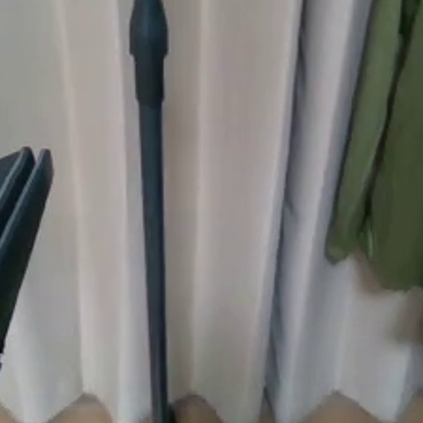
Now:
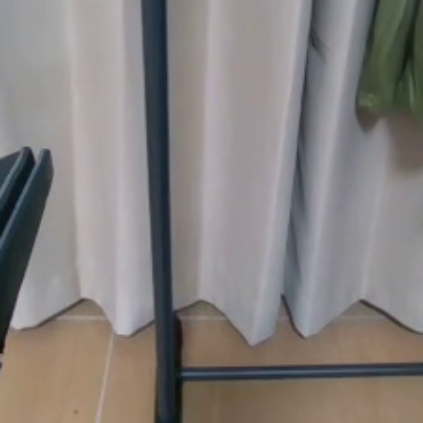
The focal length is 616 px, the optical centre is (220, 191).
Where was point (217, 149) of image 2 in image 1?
[206, 278]
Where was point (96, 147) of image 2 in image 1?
[101, 279]
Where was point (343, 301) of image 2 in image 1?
[317, 400]
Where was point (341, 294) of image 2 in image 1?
[315, 395]
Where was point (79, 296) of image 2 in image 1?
[83, 391]
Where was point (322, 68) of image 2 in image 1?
[295, 223]
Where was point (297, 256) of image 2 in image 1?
[277, 364]
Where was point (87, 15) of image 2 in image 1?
[94, 181]
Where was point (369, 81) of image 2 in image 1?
[335, 234]
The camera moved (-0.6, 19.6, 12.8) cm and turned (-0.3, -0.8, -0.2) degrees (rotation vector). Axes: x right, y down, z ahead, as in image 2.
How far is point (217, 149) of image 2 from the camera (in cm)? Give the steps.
Match in image 1: (206, 278)
Lens distortion: small
Corrected for the turn = (206, 278) rotated by (0.3, 0.8, 0.2) degrees = (214, 275)
Parallax in y = 275 - 149 = 126 px
Pixels from centre = 275 - 191 = 84 px
Depth = (focal length · move down - pixels from centre · move ahead) / parallax = (616 · 19.6 - 84 · 12.8) / 126 = (12073.6 - 1075.2) / 126 = 10998.4 / 126 = 87.3 cm
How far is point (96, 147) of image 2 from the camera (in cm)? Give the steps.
Match in image 1: (101, 279)
Lens distortion: small
Corrected for the turn = (101, 279) rotated by (0.3, 0.8, 0.2) degrees = (110, 275)
Parallax in y = 275 - 147 = 128 px
Pixels from centre = 275 - 191 = 84 px
Depth = (focal length · move down - pixels from centre · move ahead) / parallax = (616 · 19.6 - 84 · 12.8) / 128 = (12073.6 - 1075.2) / 128 = 10998.4 / 128 = 85.9 cm
